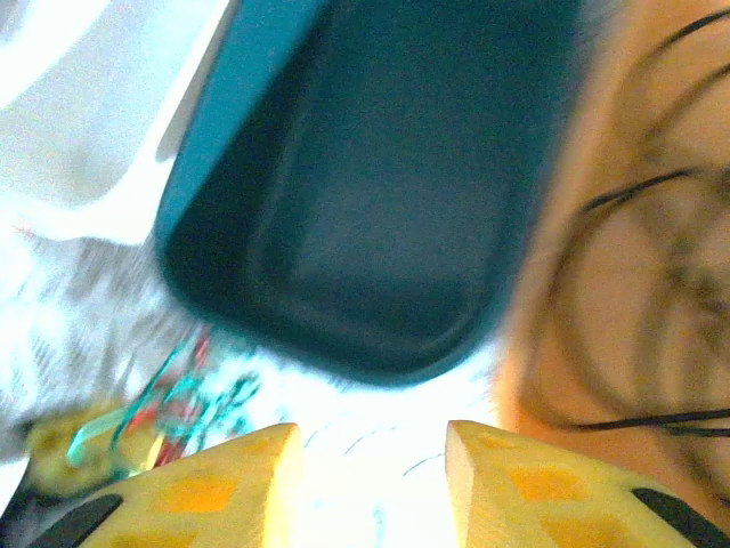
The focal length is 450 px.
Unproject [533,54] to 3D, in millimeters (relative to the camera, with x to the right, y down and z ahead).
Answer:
(87, -116, 233)

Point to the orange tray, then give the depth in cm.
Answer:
(640,297), 19.5 cm

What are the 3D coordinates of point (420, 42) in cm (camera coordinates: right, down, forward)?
(3.0, -13.3, 25.6)

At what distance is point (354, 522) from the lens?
215mm

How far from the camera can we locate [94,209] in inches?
8.75

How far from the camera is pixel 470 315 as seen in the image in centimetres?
21.4

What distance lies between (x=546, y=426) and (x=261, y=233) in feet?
0.587

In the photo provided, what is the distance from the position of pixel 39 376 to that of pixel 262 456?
0.307 m

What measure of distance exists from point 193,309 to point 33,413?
188mm

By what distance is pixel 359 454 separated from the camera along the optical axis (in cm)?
22.1

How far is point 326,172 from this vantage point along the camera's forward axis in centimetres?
25.7

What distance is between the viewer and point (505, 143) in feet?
0.746

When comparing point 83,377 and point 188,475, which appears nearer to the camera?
point 188,475

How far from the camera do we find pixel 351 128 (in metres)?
0.259

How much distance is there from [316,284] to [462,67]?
0.144 m

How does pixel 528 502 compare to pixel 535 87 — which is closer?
pixel 528 502

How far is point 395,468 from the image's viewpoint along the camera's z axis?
0.214 m

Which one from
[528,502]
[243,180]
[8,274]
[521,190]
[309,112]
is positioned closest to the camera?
[528,502]
